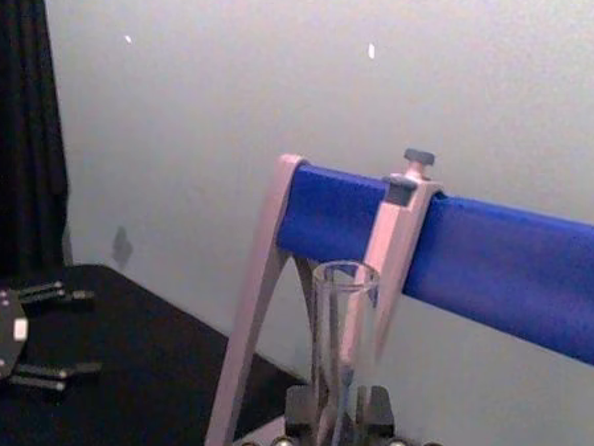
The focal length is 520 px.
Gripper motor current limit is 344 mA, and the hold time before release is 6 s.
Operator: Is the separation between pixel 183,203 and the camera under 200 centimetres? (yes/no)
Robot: Yes.
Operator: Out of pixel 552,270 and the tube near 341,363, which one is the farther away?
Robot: pixel 552,270
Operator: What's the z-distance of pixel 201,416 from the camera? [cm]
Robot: 52.1
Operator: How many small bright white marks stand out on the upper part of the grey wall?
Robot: There are two small bright white marks on the wall.
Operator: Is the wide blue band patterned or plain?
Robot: Plain solid blue
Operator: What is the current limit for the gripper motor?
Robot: The gripper motor current limit is 344 mA.
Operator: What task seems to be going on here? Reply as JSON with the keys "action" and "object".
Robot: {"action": "holding upright in the gripper", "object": "clear tube"}
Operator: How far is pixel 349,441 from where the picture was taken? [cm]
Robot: 13.6
